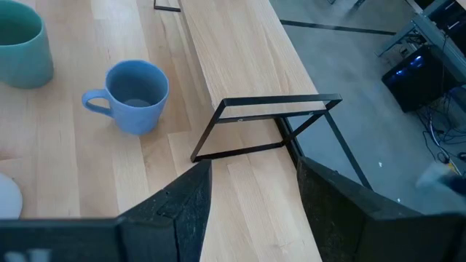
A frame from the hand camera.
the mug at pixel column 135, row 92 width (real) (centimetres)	8.8
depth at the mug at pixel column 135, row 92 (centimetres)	40.4
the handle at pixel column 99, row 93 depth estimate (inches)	12.7
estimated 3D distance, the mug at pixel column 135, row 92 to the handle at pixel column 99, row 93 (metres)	0.084
